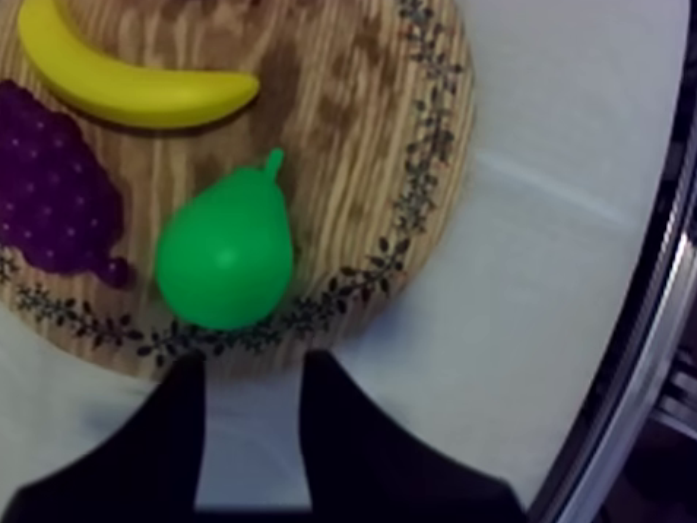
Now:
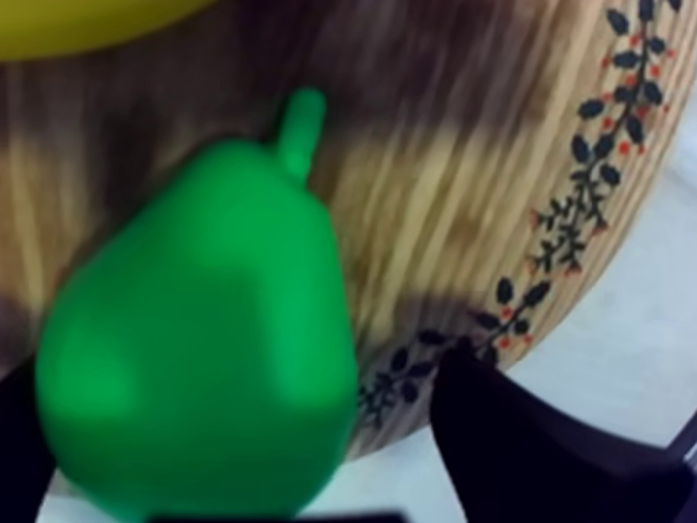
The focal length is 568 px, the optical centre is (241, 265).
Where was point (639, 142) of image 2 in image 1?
[444, 161]
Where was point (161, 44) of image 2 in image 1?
[219, 133]
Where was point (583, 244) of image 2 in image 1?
[424, 217]
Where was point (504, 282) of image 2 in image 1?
[382, 239]
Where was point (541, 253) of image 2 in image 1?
[399, 223]
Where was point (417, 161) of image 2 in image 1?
[331, 182]
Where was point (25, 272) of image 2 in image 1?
[152, 234]
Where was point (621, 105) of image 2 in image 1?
[429, 144]
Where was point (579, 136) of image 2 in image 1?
[408, 161]
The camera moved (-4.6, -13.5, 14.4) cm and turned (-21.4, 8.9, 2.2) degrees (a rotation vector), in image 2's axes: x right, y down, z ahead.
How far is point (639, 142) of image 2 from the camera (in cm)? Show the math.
Same point in image 1: (444, 161)
Lens distortion: too large to triangulate
Depth by eye ≈ 12.5 cm
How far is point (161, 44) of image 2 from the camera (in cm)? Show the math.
Same point in image 1: (219, 133)
Lens distortion: too large to triangulate
Depth by eye ≈ 12.2 cm
